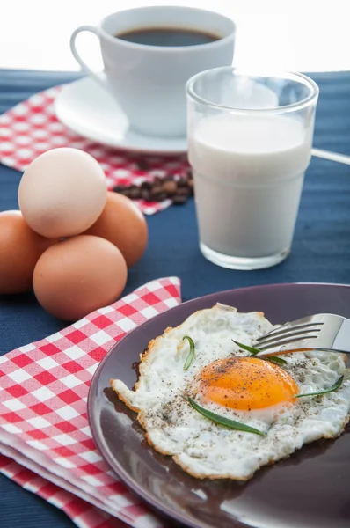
1. How much is the width of the glass of milk at column 248, row 162, in millimetres?
About 66 mm
2. Before I pick it up, is the white coffee cup at column 156, row 64 wider than 200 mm?
No
3. Is the brown egg at column 79, row 276's width bigger than 120 mm?
No
